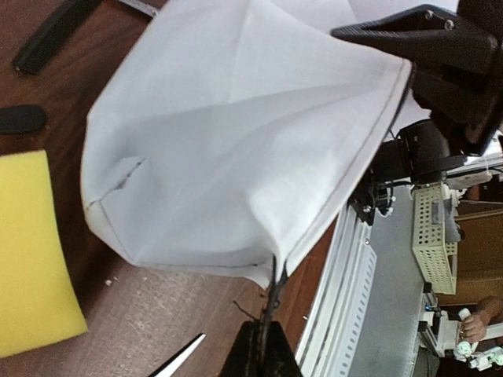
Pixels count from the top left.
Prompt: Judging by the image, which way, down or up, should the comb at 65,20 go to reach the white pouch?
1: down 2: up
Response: 1

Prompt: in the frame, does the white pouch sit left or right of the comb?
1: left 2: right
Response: 2

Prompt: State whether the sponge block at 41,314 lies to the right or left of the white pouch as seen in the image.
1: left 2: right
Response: 1

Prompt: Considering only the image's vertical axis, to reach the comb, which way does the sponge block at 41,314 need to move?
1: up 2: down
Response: 1

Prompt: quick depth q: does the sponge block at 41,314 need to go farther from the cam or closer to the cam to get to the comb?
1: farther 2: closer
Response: 1

